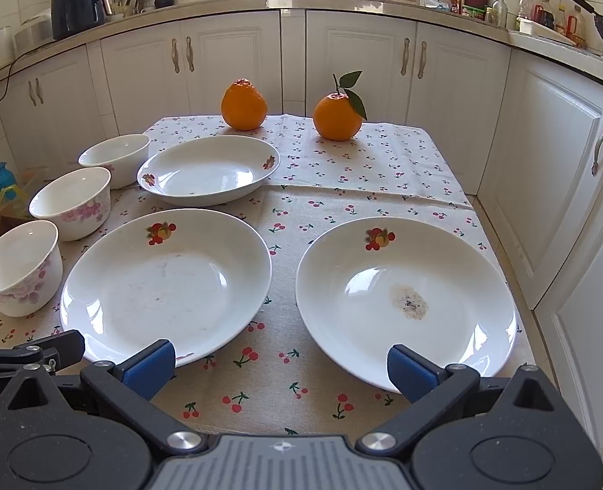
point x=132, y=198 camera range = 392 millimetres.
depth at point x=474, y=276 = 266 millimetres.
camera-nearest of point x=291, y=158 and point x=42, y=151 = Point x=291, y=158.
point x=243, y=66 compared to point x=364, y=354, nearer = Point x=364, y=354.
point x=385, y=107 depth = 1121 millimetres.
